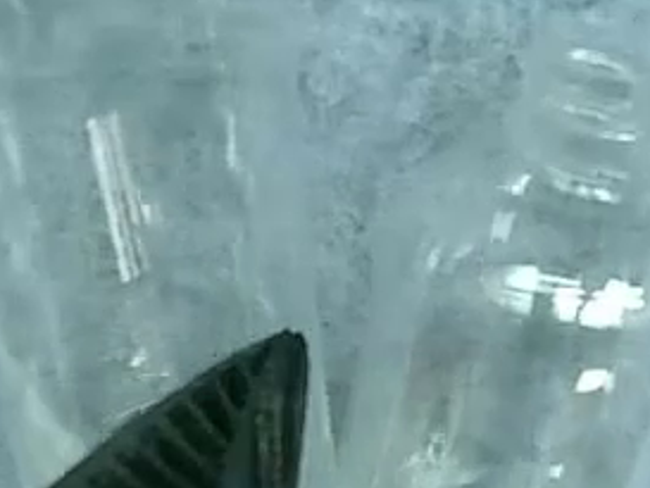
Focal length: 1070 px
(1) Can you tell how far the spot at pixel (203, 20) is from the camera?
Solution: 0.138 metres
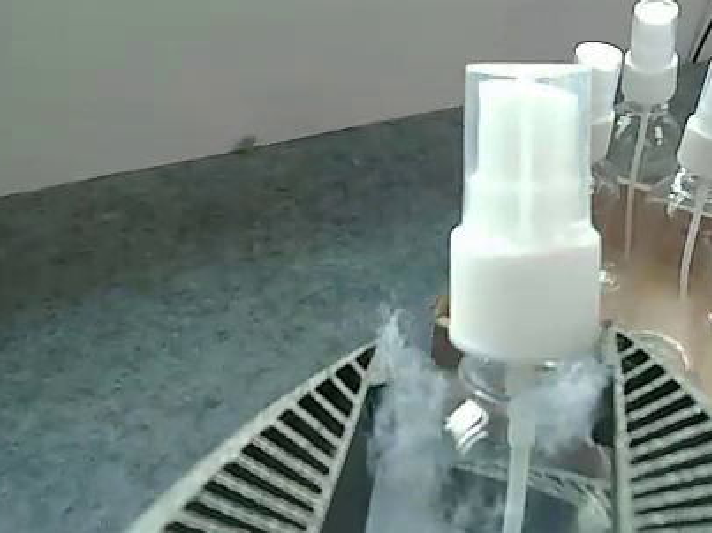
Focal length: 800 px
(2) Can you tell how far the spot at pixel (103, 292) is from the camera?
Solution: 0.382 metres
